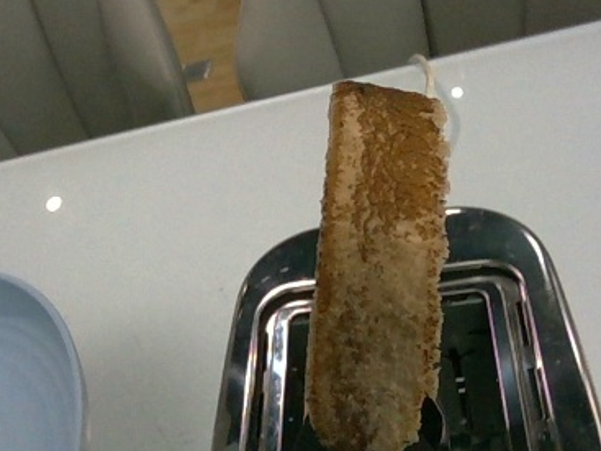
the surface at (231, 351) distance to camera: 303 millimetres
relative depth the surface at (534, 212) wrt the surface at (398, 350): 463 millimetres
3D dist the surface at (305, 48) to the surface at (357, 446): 803 millimetres
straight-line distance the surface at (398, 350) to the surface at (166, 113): 822 millimetres
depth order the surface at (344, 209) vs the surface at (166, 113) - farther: the surface at (166, 113)
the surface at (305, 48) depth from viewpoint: 845 millimetres
